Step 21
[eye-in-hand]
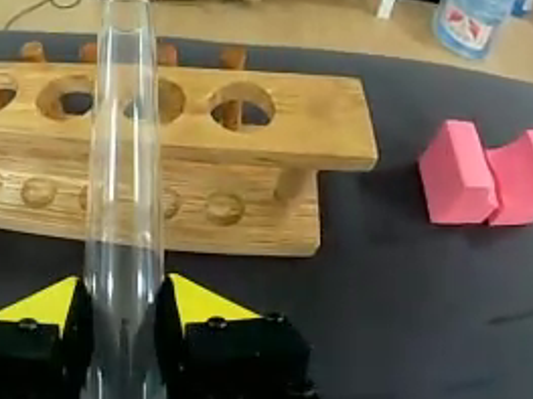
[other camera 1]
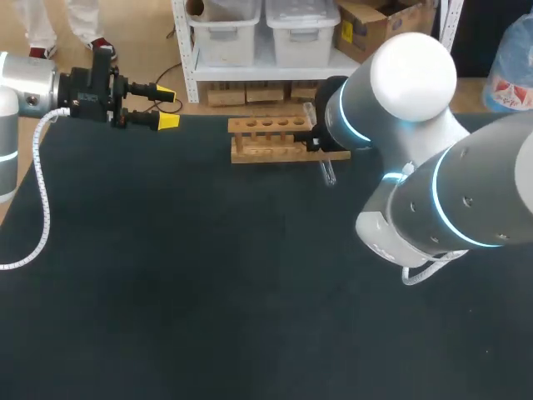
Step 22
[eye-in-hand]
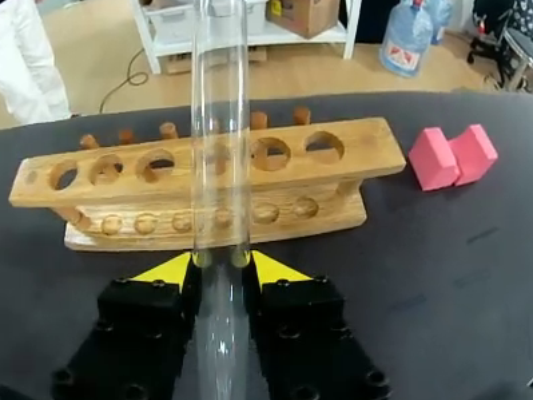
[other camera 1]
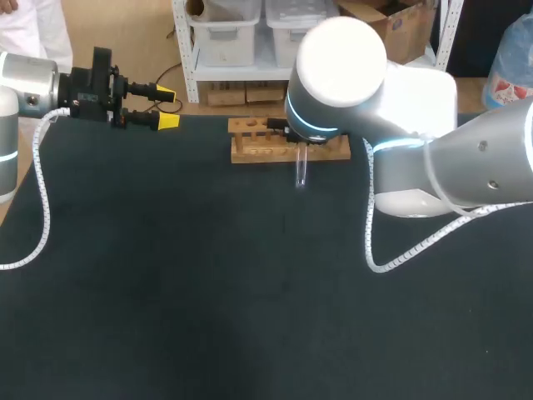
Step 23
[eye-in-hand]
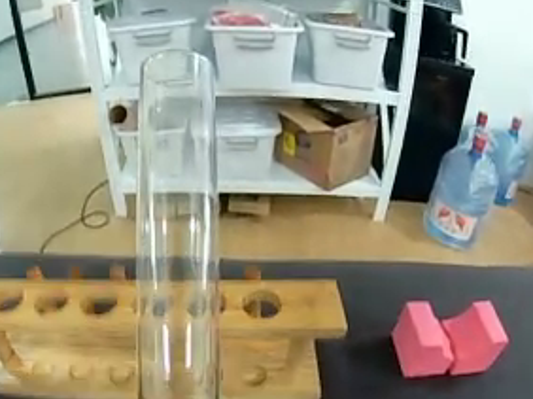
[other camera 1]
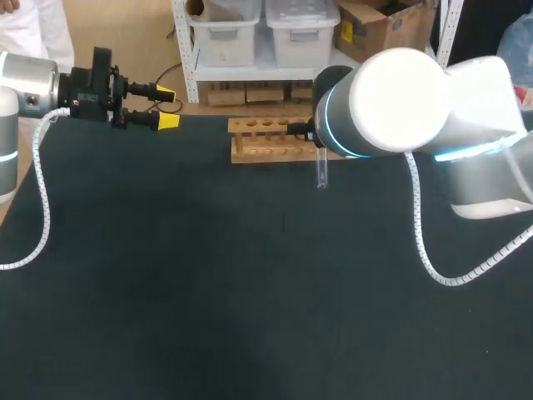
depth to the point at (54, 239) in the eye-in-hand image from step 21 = 19.0 centimetres
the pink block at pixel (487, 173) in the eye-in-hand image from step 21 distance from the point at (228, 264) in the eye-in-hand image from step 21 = 14.3 centimetres
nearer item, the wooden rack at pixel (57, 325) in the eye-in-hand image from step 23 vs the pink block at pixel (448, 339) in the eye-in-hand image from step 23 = The wooden rack
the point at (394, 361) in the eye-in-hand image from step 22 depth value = 16.9 centimetres
